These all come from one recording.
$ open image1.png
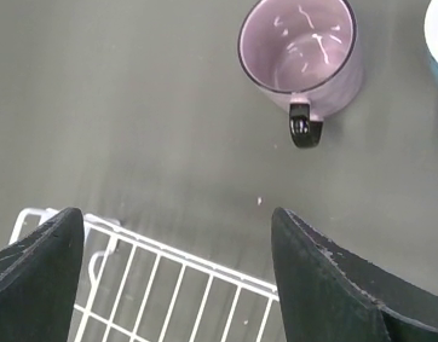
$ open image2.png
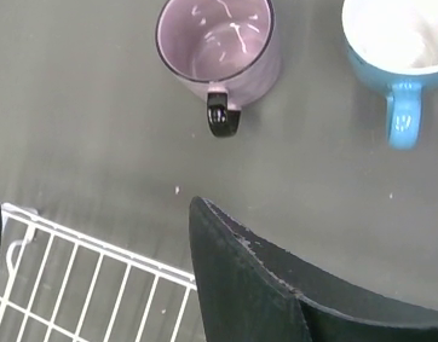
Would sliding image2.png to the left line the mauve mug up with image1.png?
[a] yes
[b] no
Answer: b
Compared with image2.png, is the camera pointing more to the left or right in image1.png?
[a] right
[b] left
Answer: b
